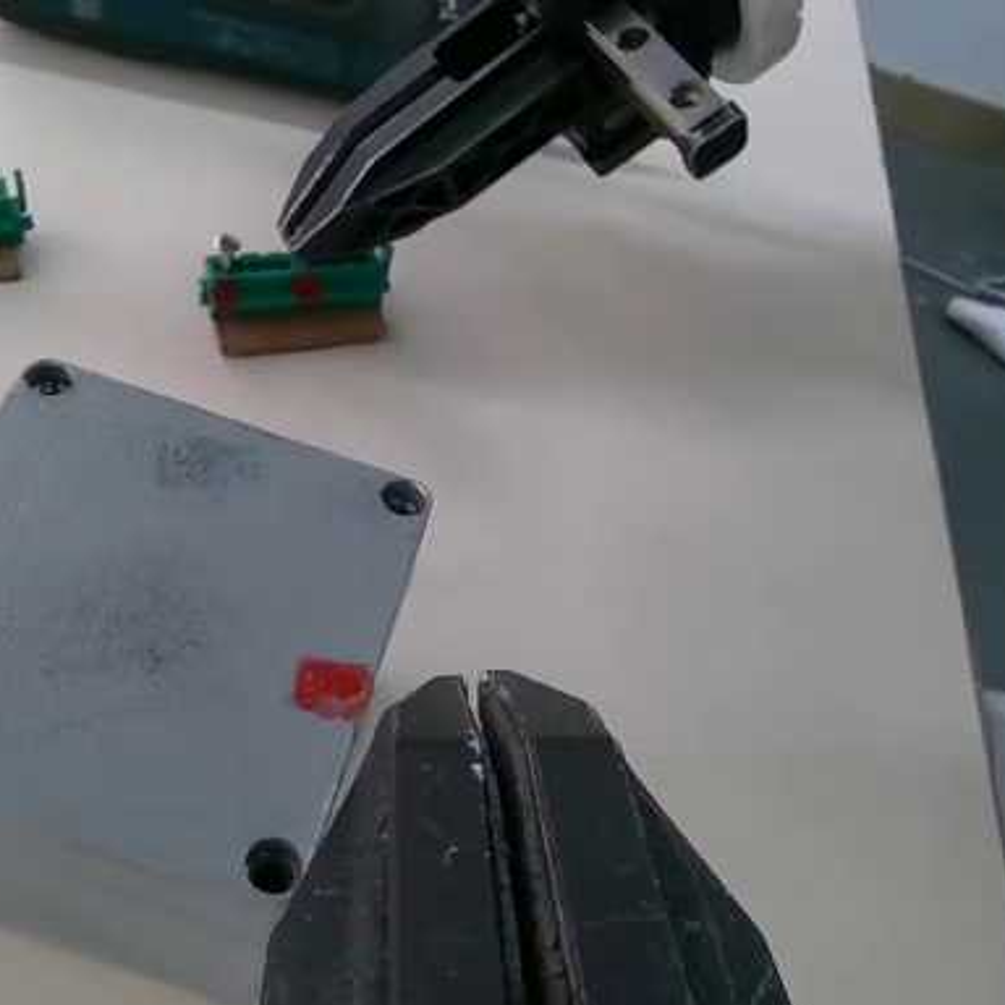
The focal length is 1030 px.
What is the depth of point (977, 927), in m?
0.20
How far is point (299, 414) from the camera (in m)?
0.24
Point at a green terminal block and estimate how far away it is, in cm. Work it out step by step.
Pixel: (278, 302)
Opposite edges: (199, 293), (379, 305)
Size in pixels = √((379 − 199)² + (305 − 293)²) = 180 px
Real size ≈ 4.5 cm
Distance from the camera = focal length × real size ÷ size in pixels = 1030 × 4.5 ÷ 180 = 25.8 cm
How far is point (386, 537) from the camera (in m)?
0.16
